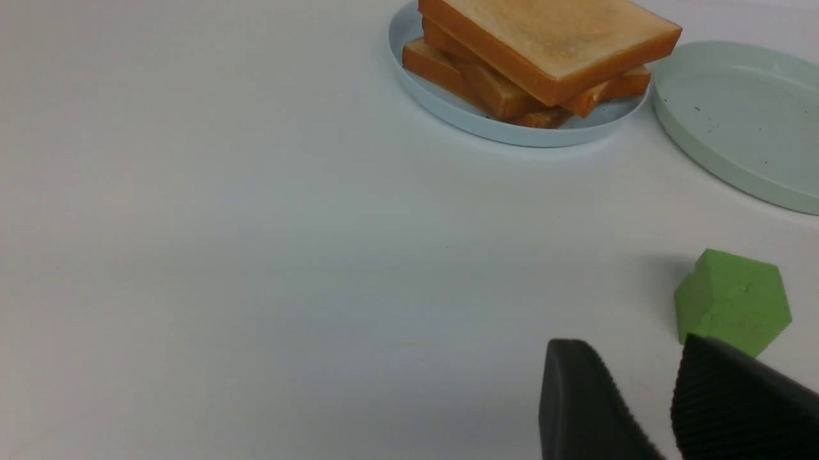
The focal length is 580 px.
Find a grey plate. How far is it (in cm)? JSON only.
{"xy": [738, 90], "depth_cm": 44.3}
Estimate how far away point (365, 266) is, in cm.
28.3
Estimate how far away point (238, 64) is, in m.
0.390
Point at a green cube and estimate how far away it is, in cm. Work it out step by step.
Pixel: (729, 296)
Edge pixels: (675, 292), (790, 314)
Span in the image = √((790 − 675)² + (314 − 292)²) = 117 px
Physical span ≈ 5.2 cm
Distance = focal length × physical span ÷ span in the image = 580 × 5.2 ÷ 117 = 25.8 cm
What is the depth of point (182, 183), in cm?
30.6
